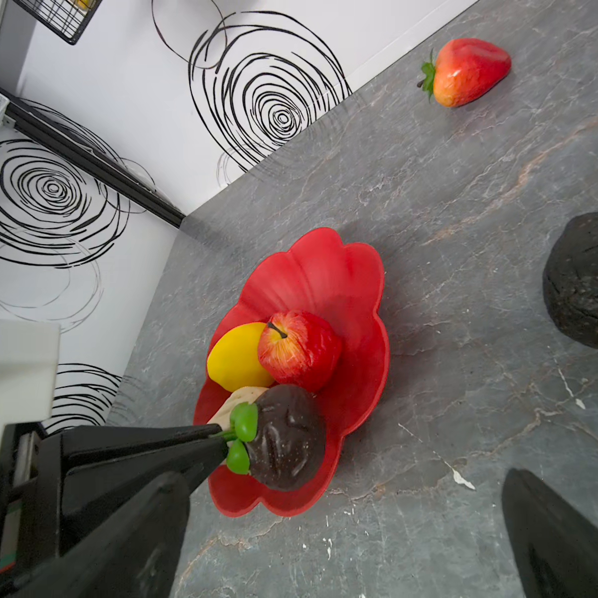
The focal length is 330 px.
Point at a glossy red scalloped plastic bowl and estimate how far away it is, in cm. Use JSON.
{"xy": [326, 277], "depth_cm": 36.4}
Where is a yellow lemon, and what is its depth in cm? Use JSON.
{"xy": [236, 370], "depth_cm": 33.5}
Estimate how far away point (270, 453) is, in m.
0.194
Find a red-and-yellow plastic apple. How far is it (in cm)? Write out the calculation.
Location: (299, 345)
Edges: (261, 336), (337, 362)
Size in the image = sqrt((337 - 261)^2 + (362 - 336)^2) = 80 px
Physical size ≈ 7.1 cm
Depth = focal length * physical size / size in the image = 330 * 7.1 / 80 = 29.3 cm
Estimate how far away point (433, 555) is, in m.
0.213
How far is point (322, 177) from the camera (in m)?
0.498
